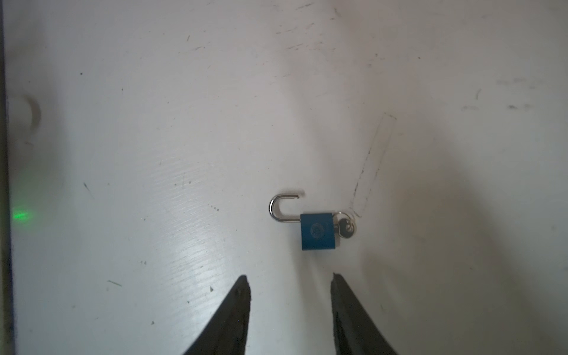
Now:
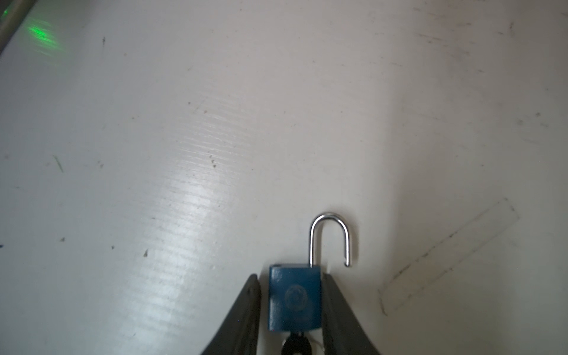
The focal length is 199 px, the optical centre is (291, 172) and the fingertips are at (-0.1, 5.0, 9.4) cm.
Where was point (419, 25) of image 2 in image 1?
[285, 42]
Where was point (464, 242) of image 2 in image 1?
[377, 151]
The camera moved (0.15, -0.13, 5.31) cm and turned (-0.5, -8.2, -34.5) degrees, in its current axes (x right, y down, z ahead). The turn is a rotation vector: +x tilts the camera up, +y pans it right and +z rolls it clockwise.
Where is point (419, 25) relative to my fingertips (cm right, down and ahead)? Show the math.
In image 1: (285, 42)
Lens distortion: small
Corrected for the turn = (285, 42) rotated by (0.5, 8.2, 34.5) degrees = (390, 64)
Shift in y = 64 - 25 = 39 px
Pixels from centre = 64 - 172 = -108 px
Depth = (focal length * move down - pixels from centre * move ahead) / shift = (199 * (-0.13) - (-108) * 5.31) / 39 = (-25.87 - (-573.48)) / 39 = 547.61 / 39 = 14.0 cm
Right of the camera ~ 9.0 cm
Down from the camera ~ -9.7 cm
Offset = (right, down, depth) - fingertips = (9.0, -9.7, 14.0) - (-0.1, 5.0, 9.4) = (9.1, -14.7, 4.6) cm
Would closing now pinch that exact spot? no
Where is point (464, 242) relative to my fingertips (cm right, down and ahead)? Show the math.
In image 1: (377, 151)
Lens distortion: small
Corrected for the turn = (377, 151) rotated by (0.5, 8.2, 34.5) degrees = (409, 213)
Shift in x = 409 - 464 = -55 px
Pixels from centre = 409 - 291 = 118 px
Depth = (focal length * move right - pixels from centre * move ahead) / shift = (199 * 0.15 - 118 * 5.31) / (-55) = (29.85 - 626.58) / (-55) = -596.73 / (-55) = 10.8 cm
Right of the camera ~ 9.4 cm
Down from the camera ~ 3.6 cm
Offset = (right, down, depth) - fingertips = (9.4, 3.6, 10.8) - (-0.1, 5.0, 9.4) = (9.5, -1.4, 1.4) cm
Would closing now pinch that exact spot? no
